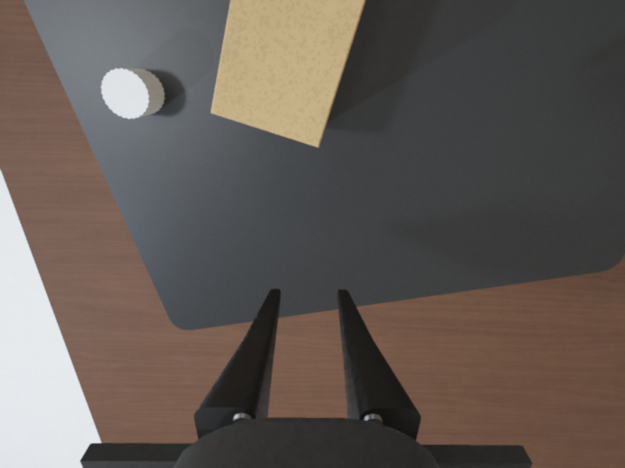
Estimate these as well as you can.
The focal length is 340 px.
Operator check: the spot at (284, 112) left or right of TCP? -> left
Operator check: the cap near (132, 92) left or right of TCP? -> left
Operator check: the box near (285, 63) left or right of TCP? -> left
